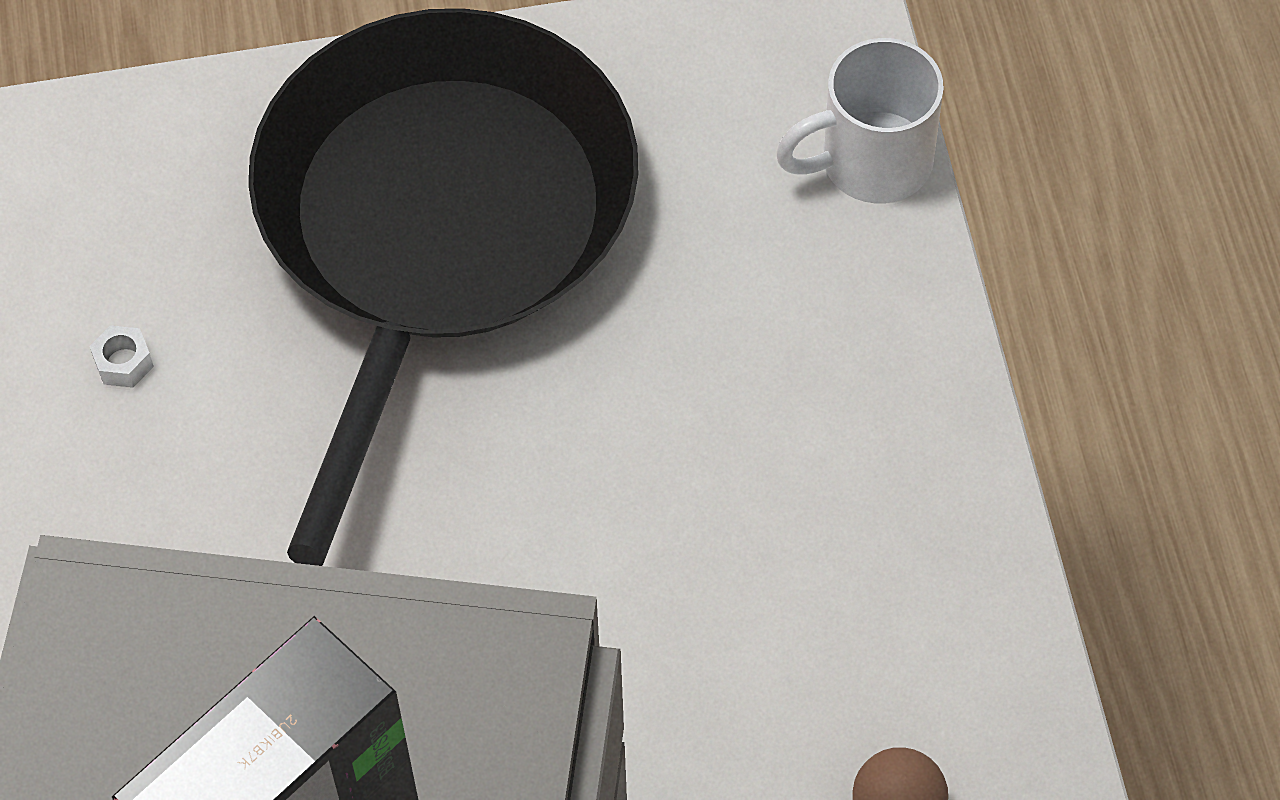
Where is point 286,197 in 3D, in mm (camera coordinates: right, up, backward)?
(-220, 126, -1857)

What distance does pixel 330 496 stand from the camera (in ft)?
5.56

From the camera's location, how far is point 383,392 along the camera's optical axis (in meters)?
1.75

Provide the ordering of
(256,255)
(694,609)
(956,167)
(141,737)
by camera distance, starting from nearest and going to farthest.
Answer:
(141,737) → (694,609) → (256,255) → (956,167)

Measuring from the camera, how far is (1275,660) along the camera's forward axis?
8.887 feet

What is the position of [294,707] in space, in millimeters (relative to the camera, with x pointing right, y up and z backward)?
(-112, -100, -968)

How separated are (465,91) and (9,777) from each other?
0.84 metres

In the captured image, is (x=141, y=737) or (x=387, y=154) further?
(x=387, y=154)

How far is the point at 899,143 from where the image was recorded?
5.945ft

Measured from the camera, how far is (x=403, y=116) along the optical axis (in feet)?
6.24

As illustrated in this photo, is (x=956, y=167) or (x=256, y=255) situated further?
(x=956, y=167)

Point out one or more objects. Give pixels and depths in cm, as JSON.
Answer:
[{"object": "nut", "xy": [116, 343], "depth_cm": 181.6}]

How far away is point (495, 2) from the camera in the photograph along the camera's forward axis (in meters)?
3.08

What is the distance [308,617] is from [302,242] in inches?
27.16

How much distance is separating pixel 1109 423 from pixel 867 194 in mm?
1027

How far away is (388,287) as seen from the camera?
1838 mm

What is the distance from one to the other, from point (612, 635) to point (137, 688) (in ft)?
1.90

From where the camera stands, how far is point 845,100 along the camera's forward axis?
1873 millimetres
